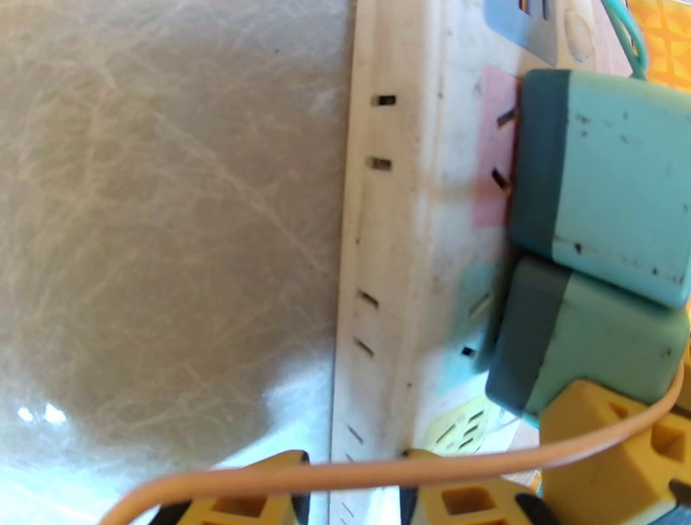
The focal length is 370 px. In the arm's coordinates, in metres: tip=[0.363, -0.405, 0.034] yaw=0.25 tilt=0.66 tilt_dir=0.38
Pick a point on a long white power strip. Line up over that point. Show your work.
Long white power strip: at (437, 64)
Where the gripper would land: (351, 452)
Offset right in the image ≈ 0.008 m
Offset up in the image ≈ 0.093 m
Image right, in the arm's axes = (cos(yaw), sin(yaw)) = (cos(0.25), sin(0.25)) = (0.969, 0.247)
Image up, in the arm's axes = (-sin(yaw), cos(yaw)) = (-0.247, 0.969)
Move = offset right × image right + offset up × image up = 0.008 × (0.969, 0.247) + 0.093 × (-0.247, 0.969) = (-0.015, 0.092) m
New position = tip + move = (0.363, -0.405) + (-0.015, 0.092) = (0.348, -0.313) m
Length of the move = √((-0.015)² + 0.092²) = 0.093 m
Lined up already (within 0.02 m)? 0.093 ≥ 0.02, so no
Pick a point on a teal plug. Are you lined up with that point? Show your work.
Teal plug: at (600, 205)
Where the gripper would land: (351, 452)
Offset right in the image ≈ 0.029 m
Offset up in the image ≈ 0.071 m
Image right, in the arm's axes = (cos(yaw), sin(yaw)) = (cos(0.25), sin(0.25)) = (0.969, 0.247)
Image up, in the arm's axes = (-sin(yaw), cos(yaw)) = (-0.247, 0.969)
Move = offset right × image right + offset up × image up = 0.029 × (0.969, 0.247) + 0.071 × (-0.247, 0.969) = (0.011, 0.076) m
New position = tip + move = (0.363, -0.405) + (0.011, 0.076) = (0.374, -0.329) m
Length of the move = √(0.011² + 0.076²) = 0.077 m
Lined up (within 0.02 m)? 0.077 ≥ 0.02, so no
